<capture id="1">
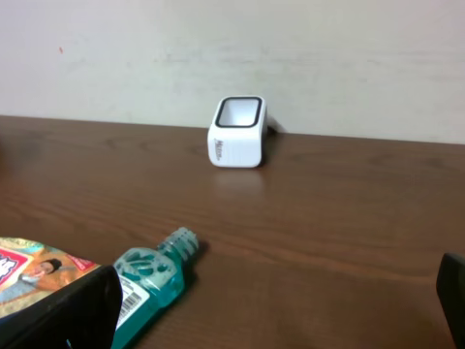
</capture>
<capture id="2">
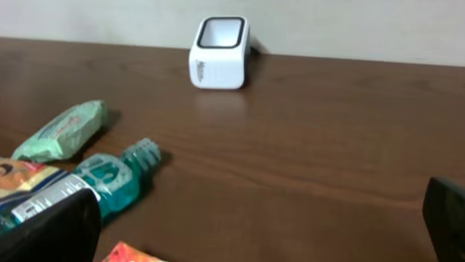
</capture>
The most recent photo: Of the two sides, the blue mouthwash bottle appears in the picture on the left.
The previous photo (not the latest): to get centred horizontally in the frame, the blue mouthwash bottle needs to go right.
